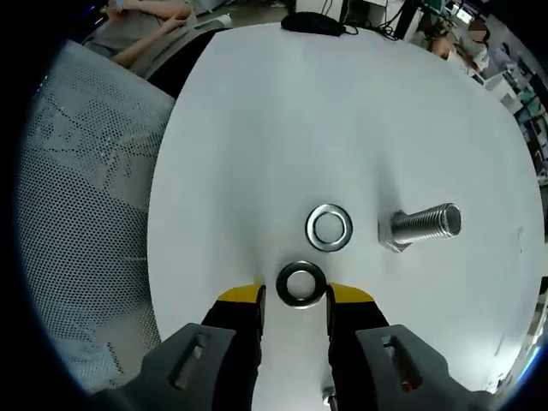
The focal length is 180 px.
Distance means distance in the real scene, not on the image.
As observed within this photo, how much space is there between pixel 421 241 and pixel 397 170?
7.0 cm

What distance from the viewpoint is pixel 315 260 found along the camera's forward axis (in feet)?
0.428

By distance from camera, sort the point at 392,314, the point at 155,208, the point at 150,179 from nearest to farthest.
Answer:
the point at 392,314, the point at 155,208, the point at 150,179

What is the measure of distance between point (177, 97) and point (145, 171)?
10.8 cm

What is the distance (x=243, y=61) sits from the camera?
0.184 metres

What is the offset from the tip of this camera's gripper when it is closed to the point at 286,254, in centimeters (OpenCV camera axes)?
(-1.2, -1.9, 0.5)

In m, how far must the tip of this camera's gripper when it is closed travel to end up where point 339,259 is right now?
0.032

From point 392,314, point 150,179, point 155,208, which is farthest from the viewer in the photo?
point 150,179

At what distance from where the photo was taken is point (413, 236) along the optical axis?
9.9cm

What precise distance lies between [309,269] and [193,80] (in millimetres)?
268

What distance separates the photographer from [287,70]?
0.175m

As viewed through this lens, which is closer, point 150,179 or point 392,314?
point 392,314

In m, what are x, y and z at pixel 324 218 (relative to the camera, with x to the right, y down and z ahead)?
(0.028, 0.010, 0.137)

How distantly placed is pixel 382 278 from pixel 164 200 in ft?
0.673

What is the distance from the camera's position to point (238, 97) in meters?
0.167

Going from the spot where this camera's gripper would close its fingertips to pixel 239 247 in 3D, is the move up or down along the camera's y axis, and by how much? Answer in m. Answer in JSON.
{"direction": "up", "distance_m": 0.023}

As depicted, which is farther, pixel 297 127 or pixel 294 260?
pixel 297 127

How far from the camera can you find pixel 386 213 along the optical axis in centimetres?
13.6

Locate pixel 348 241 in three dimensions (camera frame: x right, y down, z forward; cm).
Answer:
(4.8, 2.8, 13.3)

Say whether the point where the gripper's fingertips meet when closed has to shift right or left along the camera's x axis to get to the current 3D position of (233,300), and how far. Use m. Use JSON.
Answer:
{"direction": "left", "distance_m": 0.041}

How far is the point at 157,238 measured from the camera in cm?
13.7

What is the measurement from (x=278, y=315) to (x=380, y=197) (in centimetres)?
12.7

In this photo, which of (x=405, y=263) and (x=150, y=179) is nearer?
(x=405, y=263)

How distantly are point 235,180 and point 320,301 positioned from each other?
4.69 inches

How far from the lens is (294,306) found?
12.0cm

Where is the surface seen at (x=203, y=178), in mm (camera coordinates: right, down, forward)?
(-74, -24, 147)

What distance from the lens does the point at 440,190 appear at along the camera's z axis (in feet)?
0.457
